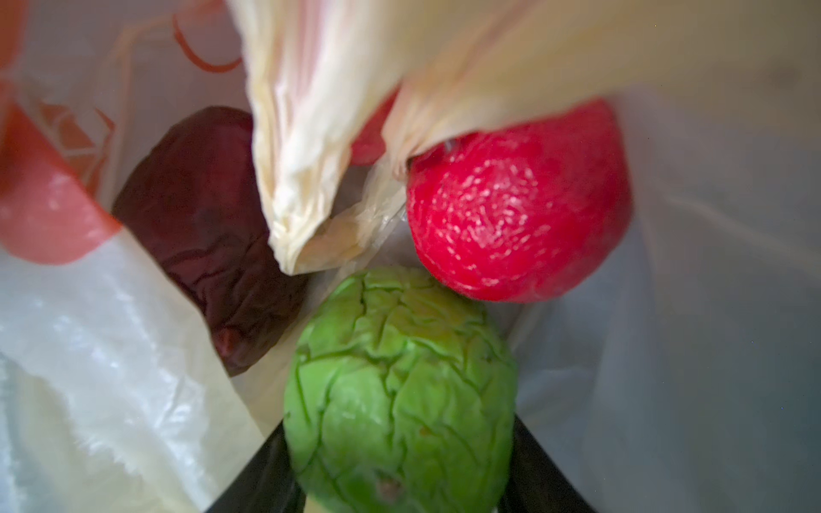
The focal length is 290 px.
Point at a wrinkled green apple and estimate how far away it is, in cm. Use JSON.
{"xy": [400, 378], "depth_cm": 6.2}
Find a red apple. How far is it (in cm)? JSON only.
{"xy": [519, 208], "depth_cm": 6.3}
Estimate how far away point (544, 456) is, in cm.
6.5
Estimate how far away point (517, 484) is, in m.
0.063
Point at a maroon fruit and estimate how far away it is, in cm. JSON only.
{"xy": [199, 231], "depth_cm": 8.8}
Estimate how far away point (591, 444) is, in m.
0.112
